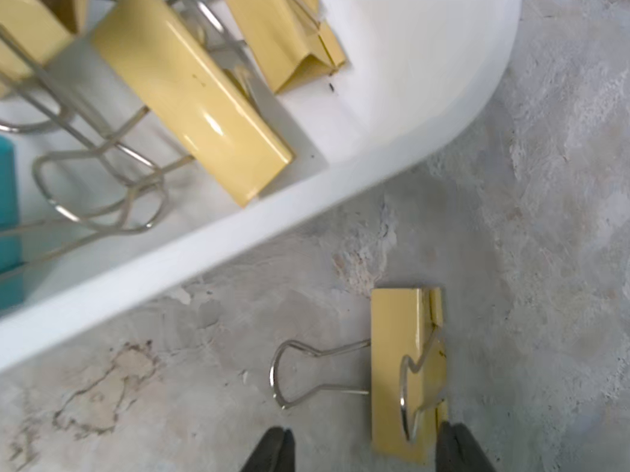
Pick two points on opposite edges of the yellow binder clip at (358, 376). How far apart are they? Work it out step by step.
Physical size ~ 5.7 cm
Opposite edges: (269, 378), (446, 375)
Apparent size = sqrt((446 - 269)**2 + (378 - 375)**2) = 177 px
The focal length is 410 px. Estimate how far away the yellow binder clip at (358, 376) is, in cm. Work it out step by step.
Depth = focal length * physical size / apparent size = 410 * 5.7 / 177 = 13.2 cm
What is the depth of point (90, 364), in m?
0.112
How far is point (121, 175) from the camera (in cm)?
11.7
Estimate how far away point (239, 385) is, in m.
0.125
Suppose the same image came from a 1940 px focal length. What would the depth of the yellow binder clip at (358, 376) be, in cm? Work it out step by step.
Depth = focal length * physical size / apparent size = 1940 * 5.7 / 177 = 62.5 cm
